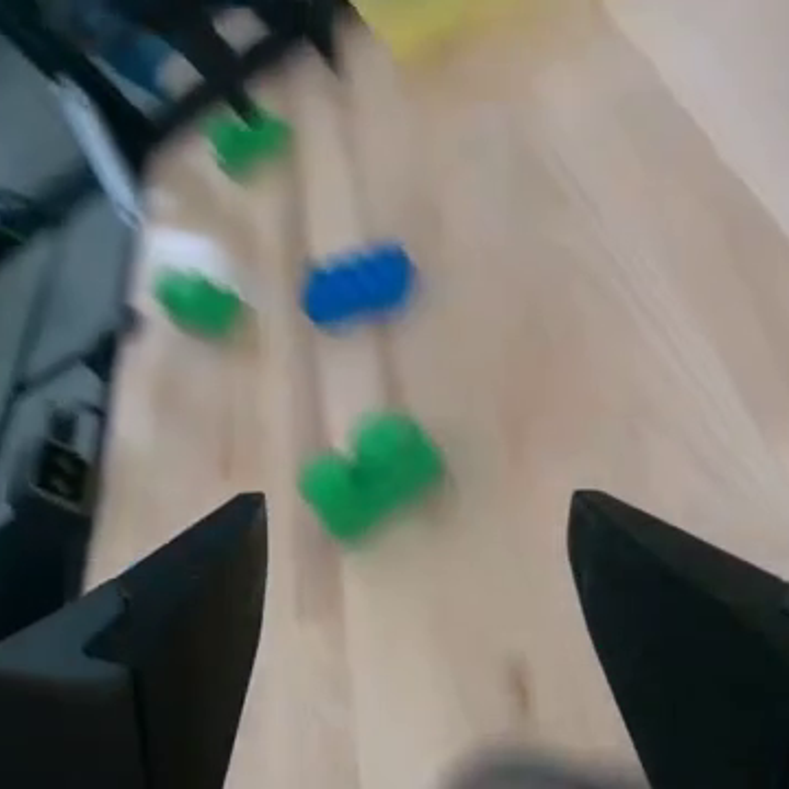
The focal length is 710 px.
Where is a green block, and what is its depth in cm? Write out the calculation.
Location: (200, 305)
Opposite edges: (157, 282), (236, 325)
Apparent span = sqrt((236 - 157)**2 + (325 - 282)**2) = 90 px
Real span ~ 6.2 cm
Depth = focal length * real span / apparent span = 710 * 6.2 / 90 = 48.9 cm
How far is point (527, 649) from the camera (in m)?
0.263
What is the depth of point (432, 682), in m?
0.276
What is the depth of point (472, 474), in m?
0.318
